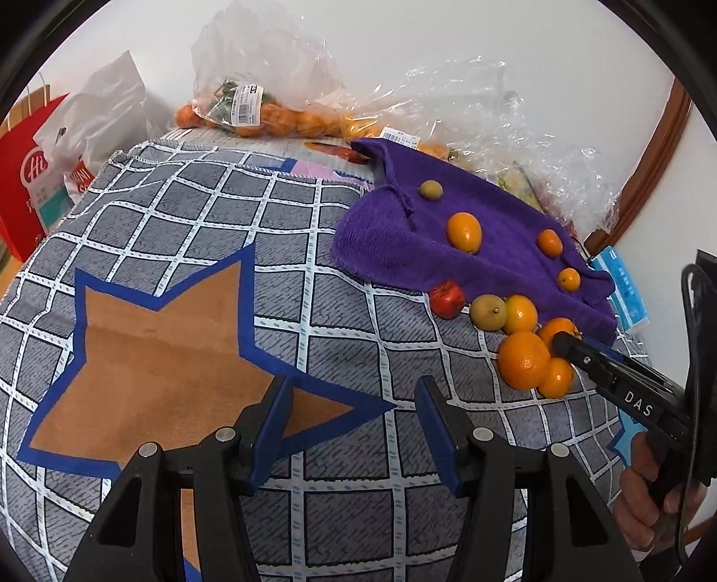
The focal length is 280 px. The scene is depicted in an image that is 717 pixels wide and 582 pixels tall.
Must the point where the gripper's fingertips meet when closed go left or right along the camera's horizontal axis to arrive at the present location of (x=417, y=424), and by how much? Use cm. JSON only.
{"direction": "right", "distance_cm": 3.2}

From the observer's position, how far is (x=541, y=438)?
141 mm

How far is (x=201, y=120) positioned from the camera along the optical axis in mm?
255

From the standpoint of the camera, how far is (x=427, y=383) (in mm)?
105

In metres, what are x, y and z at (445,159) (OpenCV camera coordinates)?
(0.135, -0.223, 0.347)

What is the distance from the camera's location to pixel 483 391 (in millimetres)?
153

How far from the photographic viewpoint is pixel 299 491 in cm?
9.2

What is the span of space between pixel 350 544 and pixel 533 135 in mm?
533

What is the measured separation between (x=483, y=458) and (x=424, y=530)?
0.199ft

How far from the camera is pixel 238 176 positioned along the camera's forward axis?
0.208m

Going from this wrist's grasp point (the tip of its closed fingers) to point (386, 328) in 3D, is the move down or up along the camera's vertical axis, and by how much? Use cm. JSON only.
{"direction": "up", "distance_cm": 2.4}

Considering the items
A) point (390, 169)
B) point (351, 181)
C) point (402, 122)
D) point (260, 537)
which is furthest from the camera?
point (402, 122)

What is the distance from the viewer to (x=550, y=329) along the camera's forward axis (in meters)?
0.182

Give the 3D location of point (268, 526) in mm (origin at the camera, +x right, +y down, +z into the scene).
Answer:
(-33, 84, 79)

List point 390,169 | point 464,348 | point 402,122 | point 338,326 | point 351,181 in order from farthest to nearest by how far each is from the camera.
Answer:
point 402,122, point 351,181, point 390,169, point 464,348, point 338,326

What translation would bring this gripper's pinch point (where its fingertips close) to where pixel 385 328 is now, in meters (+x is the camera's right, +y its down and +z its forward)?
(0.019, -0.024, 0.033)

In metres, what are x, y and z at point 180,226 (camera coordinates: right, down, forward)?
(-0.122, -0.060, 0.160)

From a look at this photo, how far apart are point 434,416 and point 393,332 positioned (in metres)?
0.079

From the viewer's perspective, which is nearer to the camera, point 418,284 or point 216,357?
point 216,357

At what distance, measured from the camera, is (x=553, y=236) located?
11.97 inches

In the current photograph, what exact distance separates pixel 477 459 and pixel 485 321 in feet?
0.421

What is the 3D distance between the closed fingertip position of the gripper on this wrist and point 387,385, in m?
0.018

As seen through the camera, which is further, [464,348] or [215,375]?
[464,348]

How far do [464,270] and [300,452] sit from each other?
0.489ft

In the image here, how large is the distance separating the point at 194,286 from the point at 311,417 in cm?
9.4

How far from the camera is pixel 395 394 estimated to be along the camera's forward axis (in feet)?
0.433

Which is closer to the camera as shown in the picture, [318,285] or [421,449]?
[421,449]
